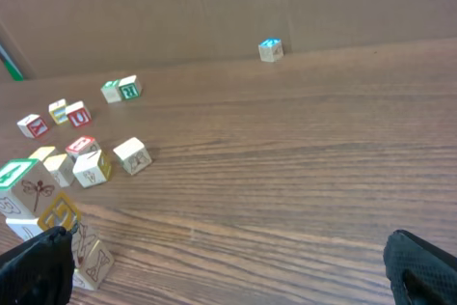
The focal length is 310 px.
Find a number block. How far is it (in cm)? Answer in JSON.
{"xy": [19, 189], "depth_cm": 20.2}
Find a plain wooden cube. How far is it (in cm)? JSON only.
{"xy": [130, 152], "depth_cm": 37.0}
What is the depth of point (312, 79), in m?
0.461
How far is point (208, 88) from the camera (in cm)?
53.0
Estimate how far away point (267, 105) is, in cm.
43.4
